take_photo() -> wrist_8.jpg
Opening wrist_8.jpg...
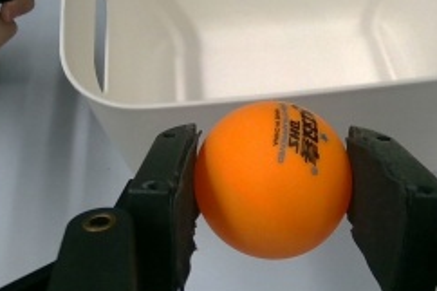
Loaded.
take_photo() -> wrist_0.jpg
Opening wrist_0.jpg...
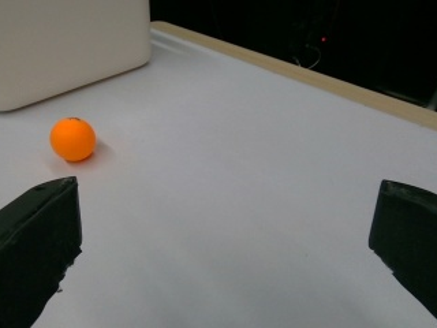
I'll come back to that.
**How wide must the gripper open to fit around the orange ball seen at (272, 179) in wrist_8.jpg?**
The orange ball seen at (272, 179) in wrist_8.jpg is approximately 33 millimeters in width.

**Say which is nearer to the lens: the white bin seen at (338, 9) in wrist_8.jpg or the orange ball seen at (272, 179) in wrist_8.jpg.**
Of the white bin seen at (338, 9) in wrist_8.jpg and the orange ball seen at (272, 179) in wrist_8.jpg, the shallower in depth is the orange ball.

